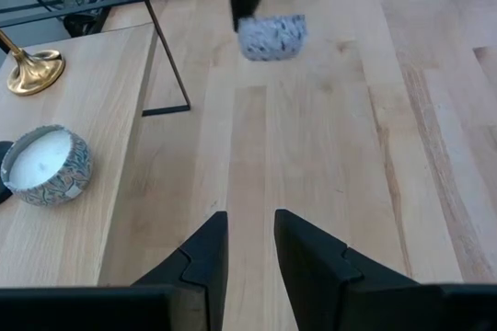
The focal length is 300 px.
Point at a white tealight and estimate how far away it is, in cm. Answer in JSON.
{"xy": [40, 159], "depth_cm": 22.1}
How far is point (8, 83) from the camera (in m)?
0.324
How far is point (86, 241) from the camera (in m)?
0.213
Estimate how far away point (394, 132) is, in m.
0.368
